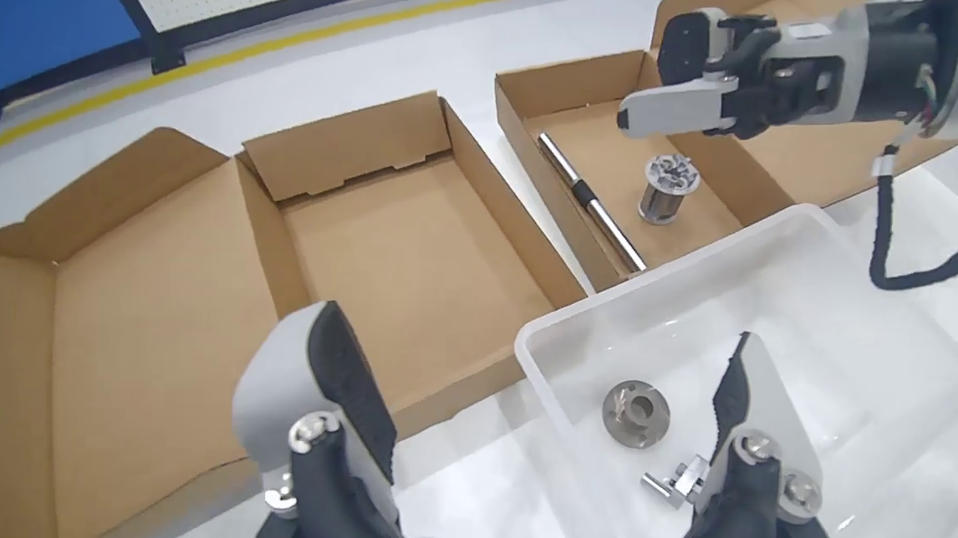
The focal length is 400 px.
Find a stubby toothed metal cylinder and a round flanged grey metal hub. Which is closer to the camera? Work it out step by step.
Stubby toothed metal cylinder: at (665, 189), depth ≈ 39.2 cm
Round flanged grey metal hub: at (634, 413), depth ≈ 33.1 cm
Comparison: 33.1 < 39.2
Closer to the camera: round flanged grey metal hub
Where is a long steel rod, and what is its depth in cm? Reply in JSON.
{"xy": [588, 200], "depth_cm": 43.3}
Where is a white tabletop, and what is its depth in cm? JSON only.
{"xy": [459, 473], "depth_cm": 30.7}
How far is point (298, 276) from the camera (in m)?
0.366
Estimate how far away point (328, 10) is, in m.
1.517
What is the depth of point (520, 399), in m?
0.336
